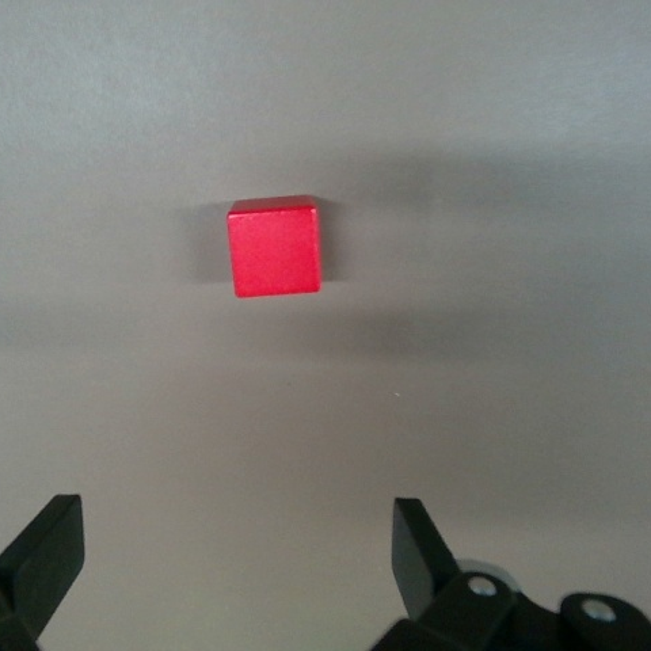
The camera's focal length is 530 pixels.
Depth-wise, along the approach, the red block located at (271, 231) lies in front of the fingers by 0.133 metres.
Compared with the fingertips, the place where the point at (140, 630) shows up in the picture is lower.
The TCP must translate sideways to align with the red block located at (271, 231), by 0.011 metres right.
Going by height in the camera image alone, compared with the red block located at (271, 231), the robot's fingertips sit lower.
